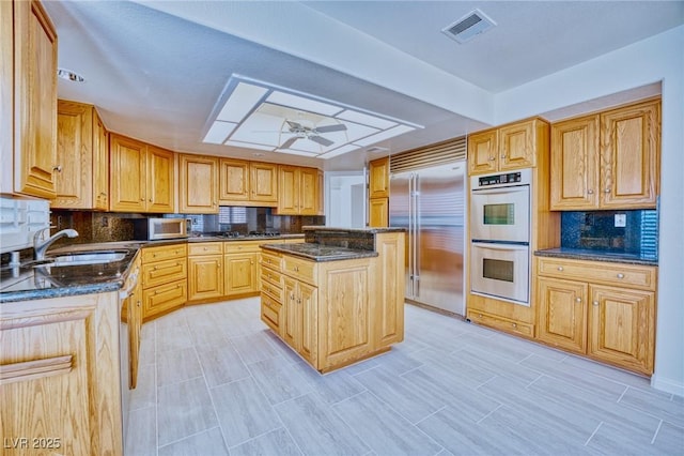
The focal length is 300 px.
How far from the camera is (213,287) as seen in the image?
13.9 feet

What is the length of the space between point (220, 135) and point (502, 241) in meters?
3.33

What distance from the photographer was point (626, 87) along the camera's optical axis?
7.52 feet

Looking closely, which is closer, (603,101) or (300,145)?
(603,101)

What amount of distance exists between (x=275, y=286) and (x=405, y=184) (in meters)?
2.38

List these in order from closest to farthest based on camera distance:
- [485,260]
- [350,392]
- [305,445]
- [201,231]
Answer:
[305,445] < [350,392] < [485,260] < [201,231]

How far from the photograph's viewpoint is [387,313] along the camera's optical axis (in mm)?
2686

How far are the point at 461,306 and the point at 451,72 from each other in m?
2.52

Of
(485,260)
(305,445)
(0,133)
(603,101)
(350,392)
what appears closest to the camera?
(0,133)

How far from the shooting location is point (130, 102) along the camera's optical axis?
2494 mm

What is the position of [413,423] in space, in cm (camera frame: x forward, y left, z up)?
(176, -42, -115)

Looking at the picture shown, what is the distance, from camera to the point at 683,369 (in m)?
2.04

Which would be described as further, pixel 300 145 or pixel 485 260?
pixel 300 145

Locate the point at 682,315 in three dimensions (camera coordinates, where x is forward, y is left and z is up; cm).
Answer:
(205, -234, -60)

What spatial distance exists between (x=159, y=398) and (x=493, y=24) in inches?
132

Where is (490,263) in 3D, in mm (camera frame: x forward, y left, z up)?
(3246, -1611, -390)

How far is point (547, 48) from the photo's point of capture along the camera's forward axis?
2314 mm

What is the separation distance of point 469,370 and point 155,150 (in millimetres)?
4350

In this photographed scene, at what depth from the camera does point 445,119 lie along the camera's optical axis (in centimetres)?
293

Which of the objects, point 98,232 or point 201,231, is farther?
point 201,231

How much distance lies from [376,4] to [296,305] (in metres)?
2.20

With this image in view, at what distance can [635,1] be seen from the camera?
1826 millimetres

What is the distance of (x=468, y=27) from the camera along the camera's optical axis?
6.68 feet
